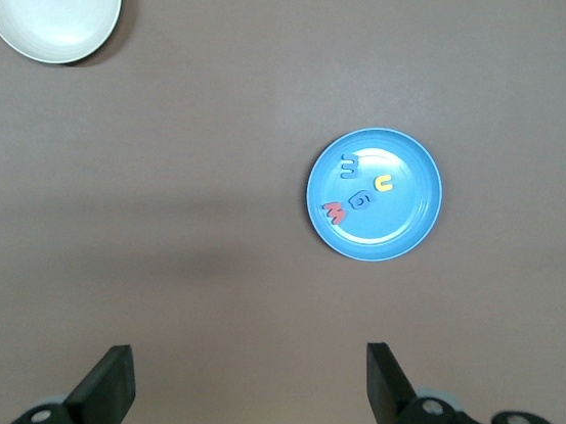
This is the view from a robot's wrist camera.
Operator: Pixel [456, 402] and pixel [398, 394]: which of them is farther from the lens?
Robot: pixel [456, 402]
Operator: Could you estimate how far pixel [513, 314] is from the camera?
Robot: 25.0 inches
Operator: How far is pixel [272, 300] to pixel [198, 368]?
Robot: 6.8 inches
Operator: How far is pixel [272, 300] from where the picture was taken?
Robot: 25.0 inches
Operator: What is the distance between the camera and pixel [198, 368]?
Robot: 25.8 inches
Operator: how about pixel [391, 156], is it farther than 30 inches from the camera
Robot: nope
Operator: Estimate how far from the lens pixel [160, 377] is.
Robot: 26.0 inches
